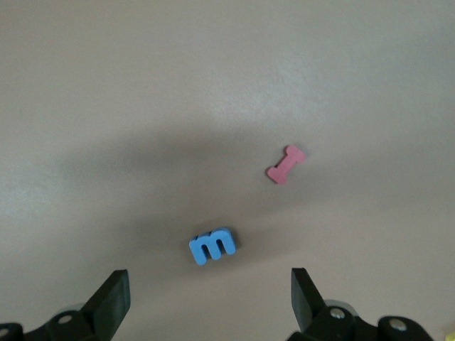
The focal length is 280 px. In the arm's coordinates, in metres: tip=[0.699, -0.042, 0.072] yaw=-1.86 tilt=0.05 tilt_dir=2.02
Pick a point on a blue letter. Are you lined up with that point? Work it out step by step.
Blue letter: pixel (207, 239)
Where the gripper would land: (218, 229)
Gap right in the image ≈ -0.009 m
Gap up in the image ≈ -0.009 m
Image right, in the arm's axes = (cos(yaw), sin(yaw)) = (cos(-1.86), sin(-1.86)) = (-0.285, -0.958)
Image up, in the arm's axes = (-sin(yaw), cos(yaw)) = (0.958, -0.285)
Move = gap right · image right + gap up · image up = -0.009 · (-0.285, -0.958) + (-0.009) · (0.958, -0.285) = (-0.006, 0.011) m
Target = tip + move = (0.699, -0.042) + (-0.006, 0.011) = (0.693, -0.031) m
Distance to move = √((-0.006)² + 0.011²) = 0.013 m
Lined up (within 0.02 m)? 0.013 < 0.02, so yes
